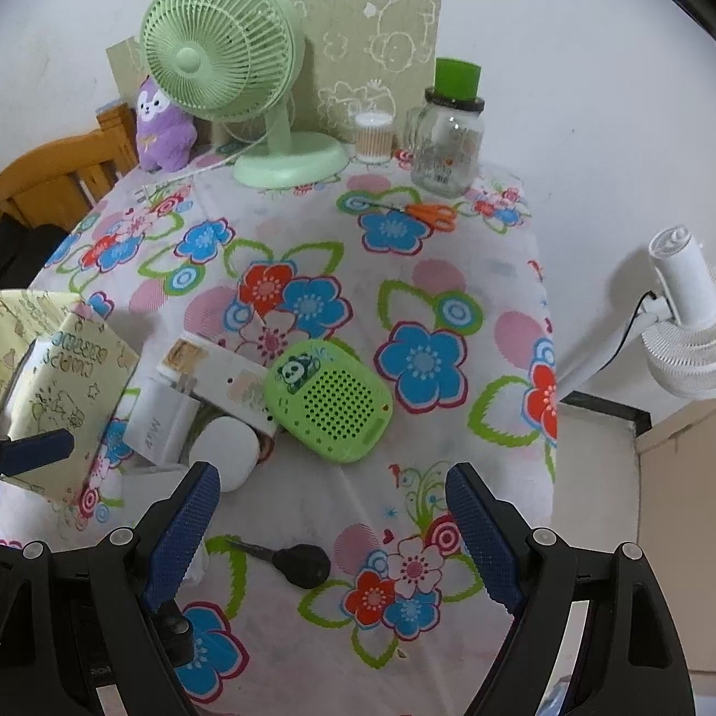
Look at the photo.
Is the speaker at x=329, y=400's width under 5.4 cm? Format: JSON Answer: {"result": false}
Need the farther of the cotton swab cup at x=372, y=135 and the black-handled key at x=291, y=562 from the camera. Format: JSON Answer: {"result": "cotton swab cup"}
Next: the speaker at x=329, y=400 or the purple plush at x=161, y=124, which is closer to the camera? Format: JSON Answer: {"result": "speaker"}
